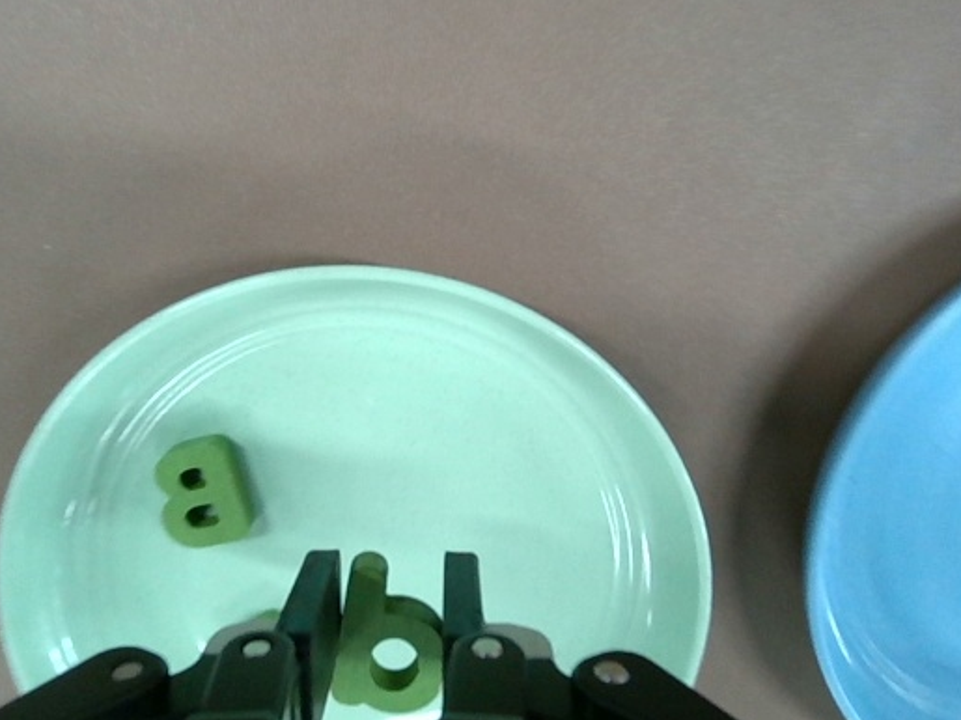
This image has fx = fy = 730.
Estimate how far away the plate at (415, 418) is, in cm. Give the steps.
True span ~ 17.5 cm
Edge pixels: (12, 478), (686, 473)
Span in pixels = sqrt((686 - 12)**2 + (478 - 473)**2) = 674 px
Distance = focal length * true span / span in pixels = 730 * 17.5 / 674 = 19.0 cm
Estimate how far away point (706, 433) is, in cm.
21.3
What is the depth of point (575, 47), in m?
0.187
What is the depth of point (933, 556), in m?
0.214
